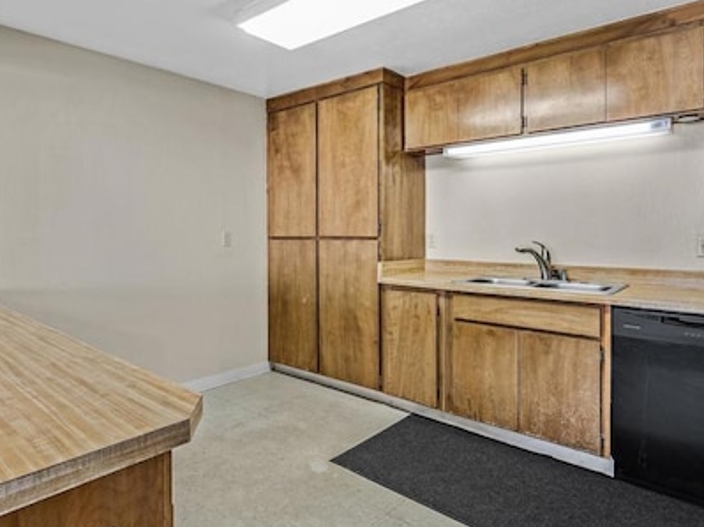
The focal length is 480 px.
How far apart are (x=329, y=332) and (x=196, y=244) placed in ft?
3.96

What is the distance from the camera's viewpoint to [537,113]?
297 cm

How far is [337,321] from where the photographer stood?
3700 millimetres

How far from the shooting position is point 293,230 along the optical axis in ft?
12.9

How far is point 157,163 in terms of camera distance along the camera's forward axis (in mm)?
3145

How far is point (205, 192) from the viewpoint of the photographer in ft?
11.5

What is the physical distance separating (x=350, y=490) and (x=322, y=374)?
151 centimetres

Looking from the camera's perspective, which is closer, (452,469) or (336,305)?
(452,469)

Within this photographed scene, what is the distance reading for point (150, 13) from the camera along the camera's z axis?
2.28 m

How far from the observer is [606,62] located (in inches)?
109

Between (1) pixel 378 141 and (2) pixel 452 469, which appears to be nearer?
(2) pixel 452 469

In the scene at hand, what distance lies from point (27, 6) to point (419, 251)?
2.96 metres

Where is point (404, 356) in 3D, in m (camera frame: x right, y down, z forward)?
(0.32, 0.61, 3.35)

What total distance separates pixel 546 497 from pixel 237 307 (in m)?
2.40

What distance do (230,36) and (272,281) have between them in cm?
207

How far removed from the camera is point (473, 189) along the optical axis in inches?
142

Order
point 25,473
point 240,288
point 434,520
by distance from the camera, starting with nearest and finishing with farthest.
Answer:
1. point 25,473
2. point 434,520
3. point 240,288

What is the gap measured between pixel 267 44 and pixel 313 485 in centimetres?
242

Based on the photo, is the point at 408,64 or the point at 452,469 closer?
the point at 452,469

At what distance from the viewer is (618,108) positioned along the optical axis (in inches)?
108

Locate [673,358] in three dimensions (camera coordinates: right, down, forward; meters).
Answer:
(1.41, 0.42, 2.43)

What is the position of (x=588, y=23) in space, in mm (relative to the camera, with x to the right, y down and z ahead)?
(1225, -1278, 2688)

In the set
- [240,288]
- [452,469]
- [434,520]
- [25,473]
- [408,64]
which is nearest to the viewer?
[25,473]
